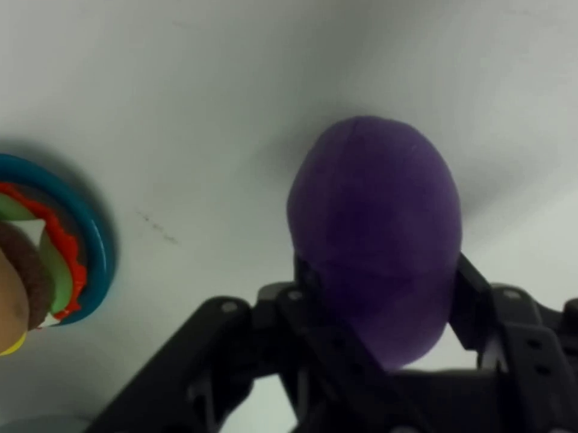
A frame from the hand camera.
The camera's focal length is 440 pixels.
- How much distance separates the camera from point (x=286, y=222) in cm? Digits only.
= 20.5
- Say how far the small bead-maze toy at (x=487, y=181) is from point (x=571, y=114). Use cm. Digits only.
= not found
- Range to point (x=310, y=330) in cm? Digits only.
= 10.1
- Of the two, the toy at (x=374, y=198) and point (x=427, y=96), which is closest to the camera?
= toy at (x=374, y=198)
